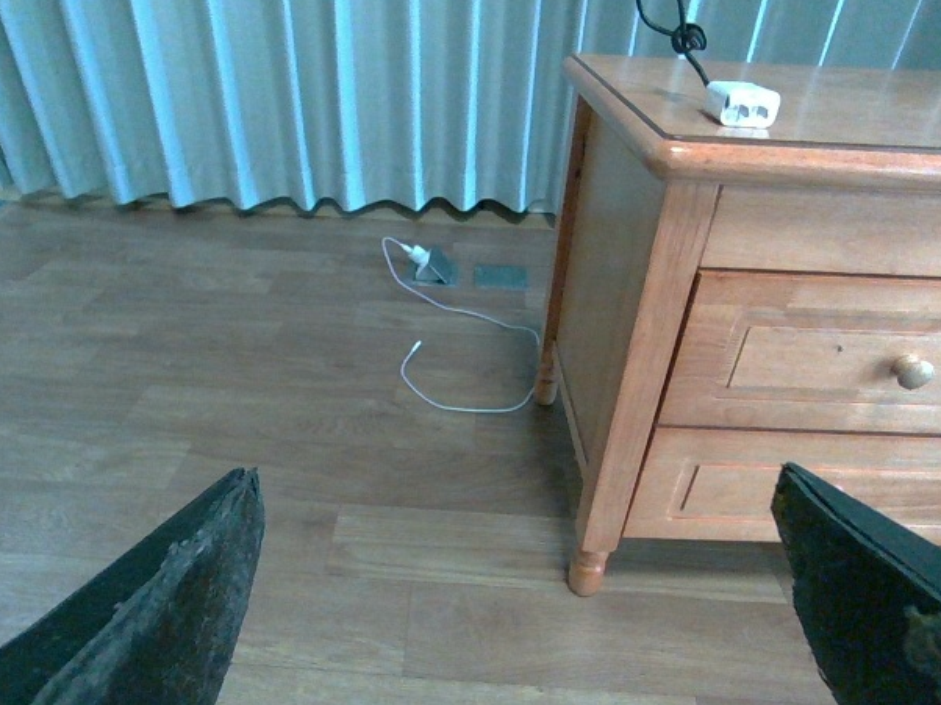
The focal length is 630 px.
[request] What forward advance puts the fingertips level with the plug seen at column 737, row 103, in millimeters? Answer in JSON.
[reply] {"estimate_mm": 383}
[request] What planar nudge makes the fingers point straight at the plug seen at column 737, row 103, in millimeters? Answer in JSON. Count right and up as positive.
[reply] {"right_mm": 192, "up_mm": 15}
